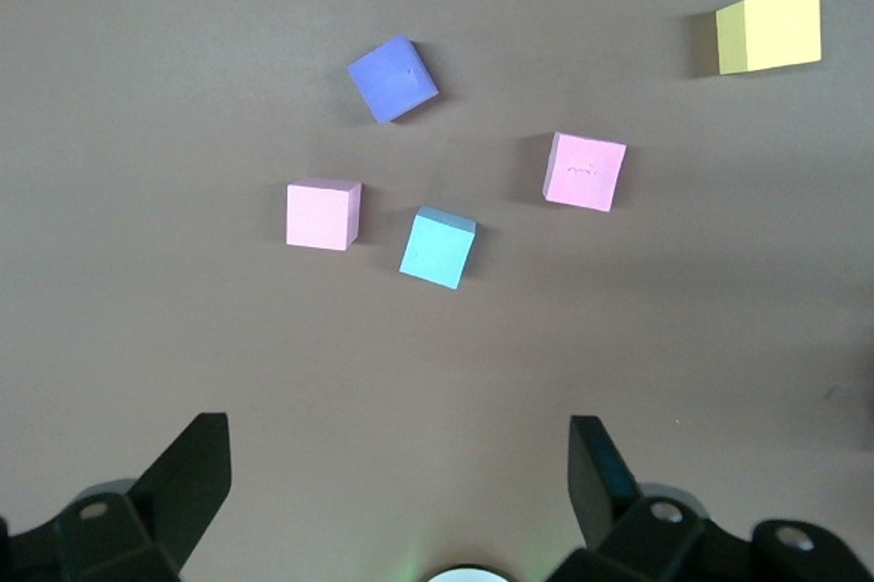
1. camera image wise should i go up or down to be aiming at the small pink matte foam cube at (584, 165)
Up.
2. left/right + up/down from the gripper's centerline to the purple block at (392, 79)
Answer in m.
Left: 0.030 m, up: 0.169 m.
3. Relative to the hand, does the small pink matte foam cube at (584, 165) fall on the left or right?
Right.
